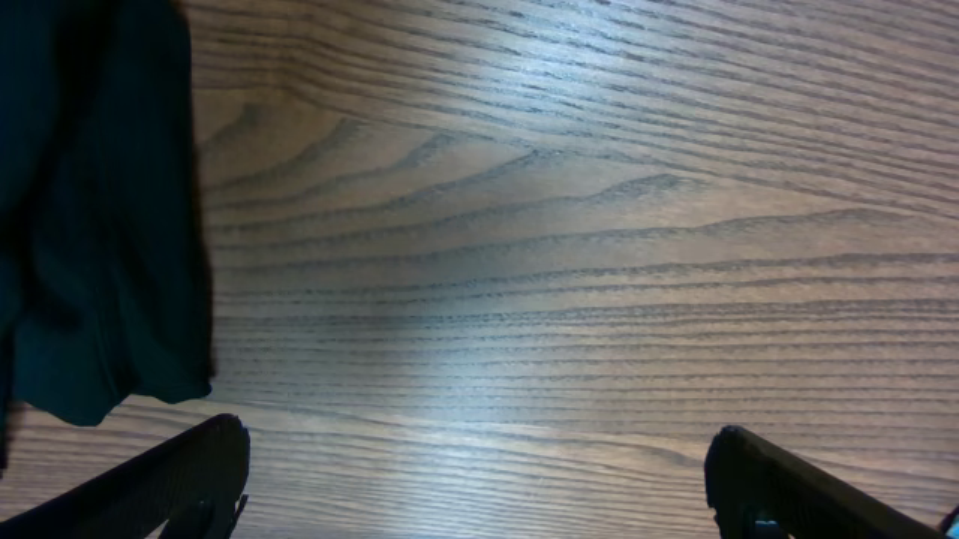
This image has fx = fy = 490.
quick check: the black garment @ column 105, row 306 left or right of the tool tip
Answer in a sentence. Horizontally, the black garment @ column 105, row 306 is offset from the gripper to the left.
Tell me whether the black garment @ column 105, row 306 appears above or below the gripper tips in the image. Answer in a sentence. The black garment @ column 105, row 306 appears above the gripper tips in the image.
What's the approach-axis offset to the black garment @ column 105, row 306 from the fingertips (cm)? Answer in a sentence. The fingertips would come level with the black garment @ column 105, row 306 after a forward move of 6.1 cm.
